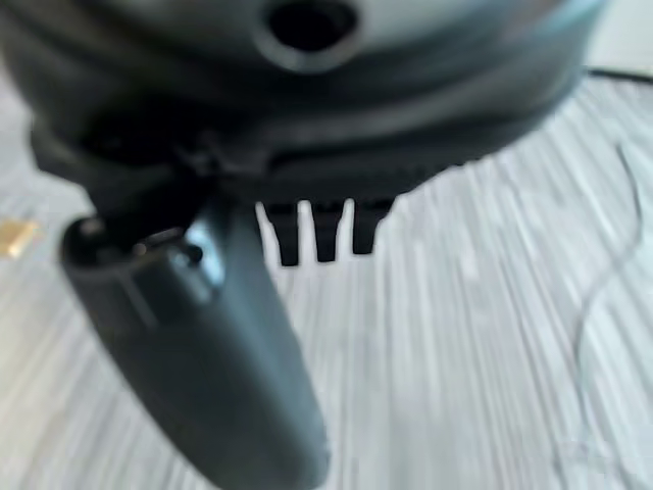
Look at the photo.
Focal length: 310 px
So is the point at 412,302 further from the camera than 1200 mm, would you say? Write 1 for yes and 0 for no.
0
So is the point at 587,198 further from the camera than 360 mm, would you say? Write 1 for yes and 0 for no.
1
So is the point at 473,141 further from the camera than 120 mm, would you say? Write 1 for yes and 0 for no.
0
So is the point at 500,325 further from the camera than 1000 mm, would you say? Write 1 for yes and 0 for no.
0
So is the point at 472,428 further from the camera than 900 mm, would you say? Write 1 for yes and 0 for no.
0
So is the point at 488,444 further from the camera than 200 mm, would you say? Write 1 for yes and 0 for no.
1
